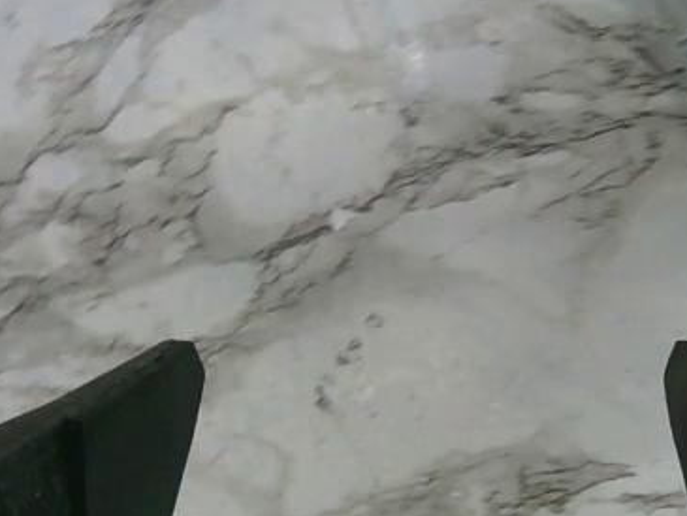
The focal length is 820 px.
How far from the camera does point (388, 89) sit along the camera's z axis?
262mm

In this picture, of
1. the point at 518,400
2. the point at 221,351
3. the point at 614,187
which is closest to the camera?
the point at 614,187

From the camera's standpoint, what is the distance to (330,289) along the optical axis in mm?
285

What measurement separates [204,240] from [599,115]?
141 millimetres

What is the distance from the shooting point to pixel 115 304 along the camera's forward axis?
0.31 metres

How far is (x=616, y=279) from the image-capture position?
25.3 centimetres

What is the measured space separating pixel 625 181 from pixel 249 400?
0.15m

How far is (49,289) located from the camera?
31.9 cm

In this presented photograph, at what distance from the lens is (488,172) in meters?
0.26

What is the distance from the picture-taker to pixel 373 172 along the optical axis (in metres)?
0.27

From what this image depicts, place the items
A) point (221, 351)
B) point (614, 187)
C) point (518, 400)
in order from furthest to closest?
point (221, 351)
point (518, 400)
point (614, 187)

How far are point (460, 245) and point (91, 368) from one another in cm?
15.0

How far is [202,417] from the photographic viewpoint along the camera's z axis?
1.026 ft

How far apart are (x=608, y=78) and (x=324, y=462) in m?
0.17

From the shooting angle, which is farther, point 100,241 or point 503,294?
point 100,241

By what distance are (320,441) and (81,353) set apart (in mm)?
96

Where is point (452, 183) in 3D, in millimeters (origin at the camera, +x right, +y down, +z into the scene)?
(36, -24, 263)

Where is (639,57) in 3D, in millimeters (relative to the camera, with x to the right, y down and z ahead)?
(89, -60, 235)

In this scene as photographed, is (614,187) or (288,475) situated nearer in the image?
(614,187)

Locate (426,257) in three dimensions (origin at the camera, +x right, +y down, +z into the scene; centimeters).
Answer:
(2.8, 0.0, 27.1)

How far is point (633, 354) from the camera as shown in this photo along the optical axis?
0.26 m

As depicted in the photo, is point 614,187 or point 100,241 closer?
point 614,187

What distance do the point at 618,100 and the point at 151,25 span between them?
15.5cm
